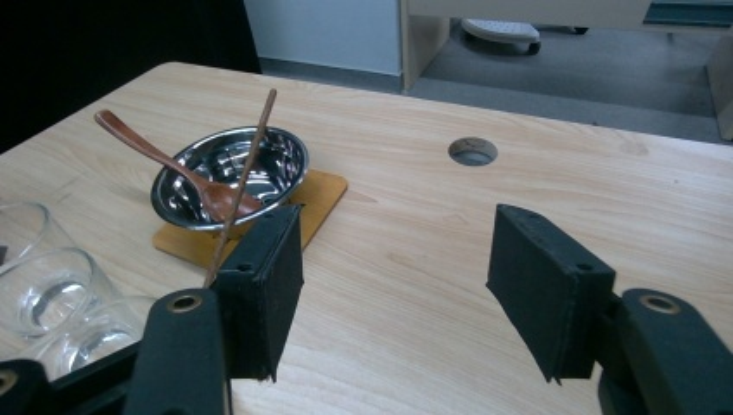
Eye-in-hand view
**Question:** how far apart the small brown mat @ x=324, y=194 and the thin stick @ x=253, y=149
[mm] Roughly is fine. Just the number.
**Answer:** 76

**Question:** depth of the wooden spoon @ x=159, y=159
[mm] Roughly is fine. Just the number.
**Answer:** 333

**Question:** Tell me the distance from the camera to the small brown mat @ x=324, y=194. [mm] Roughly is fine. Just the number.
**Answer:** 359

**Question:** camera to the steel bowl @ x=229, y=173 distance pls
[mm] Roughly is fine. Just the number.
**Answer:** 369

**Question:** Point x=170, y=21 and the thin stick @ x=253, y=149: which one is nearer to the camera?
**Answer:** thin stick @ x=253, y=149

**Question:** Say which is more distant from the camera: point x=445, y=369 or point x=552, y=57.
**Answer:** point x=552, y=57

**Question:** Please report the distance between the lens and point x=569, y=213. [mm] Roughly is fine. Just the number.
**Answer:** 318

